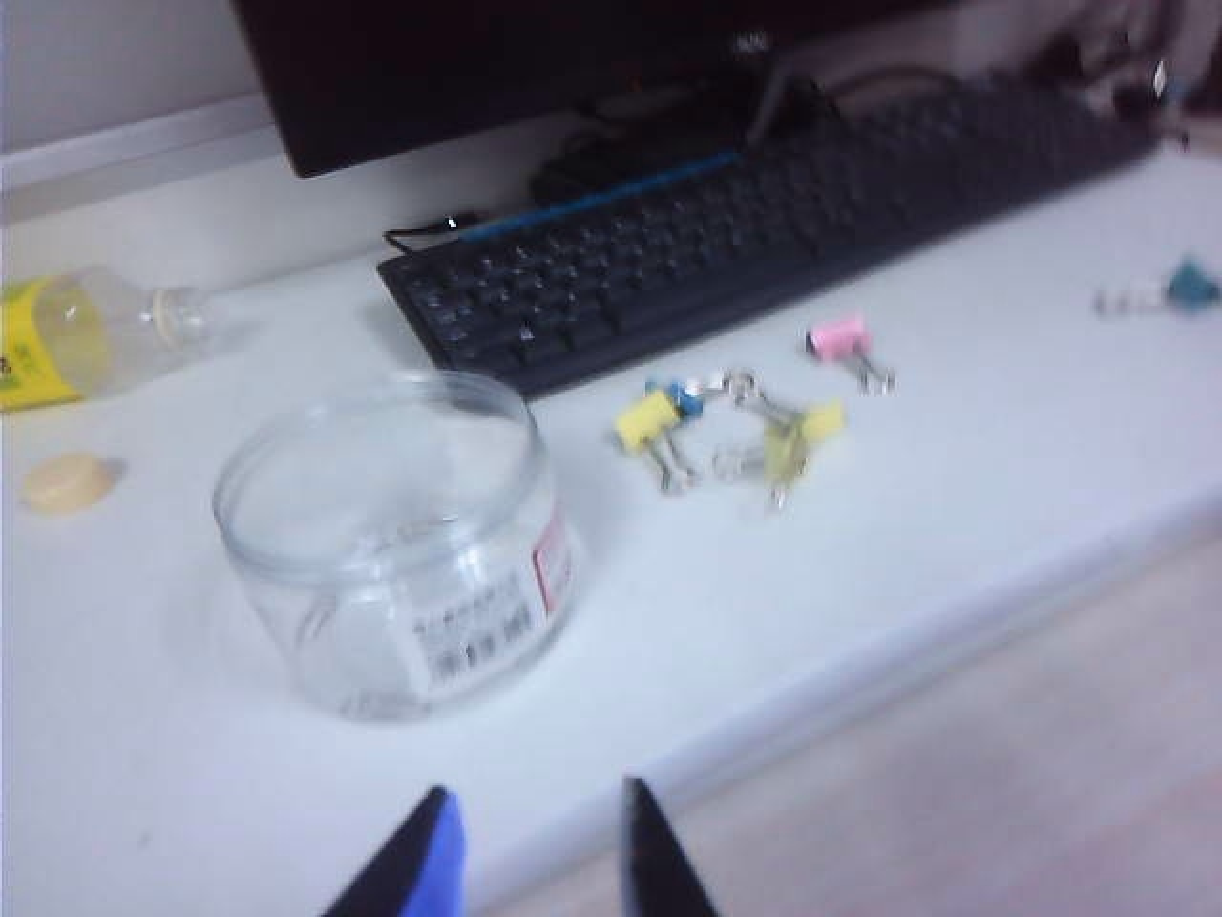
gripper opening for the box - 9.6 cm
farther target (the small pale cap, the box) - the small pale cap
